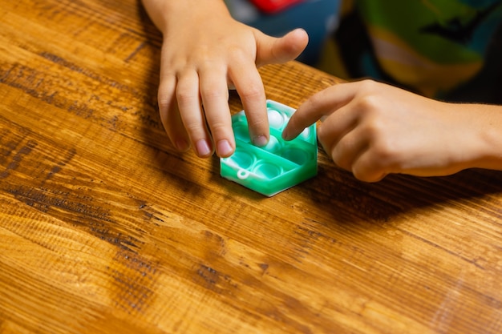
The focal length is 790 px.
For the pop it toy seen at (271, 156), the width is 67 millimetres.
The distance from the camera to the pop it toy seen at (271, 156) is 533 millimetres.
